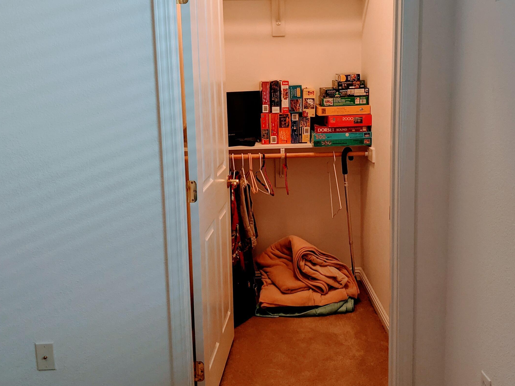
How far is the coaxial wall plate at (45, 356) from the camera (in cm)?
221.0
